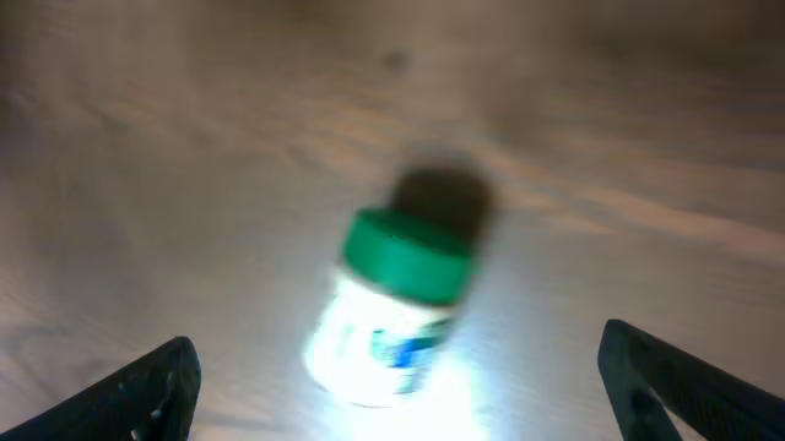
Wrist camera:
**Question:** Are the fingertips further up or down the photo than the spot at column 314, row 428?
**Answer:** Up.

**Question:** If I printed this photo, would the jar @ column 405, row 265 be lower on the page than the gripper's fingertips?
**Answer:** No.

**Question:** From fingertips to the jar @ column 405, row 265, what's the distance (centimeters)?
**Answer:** 9 cm.

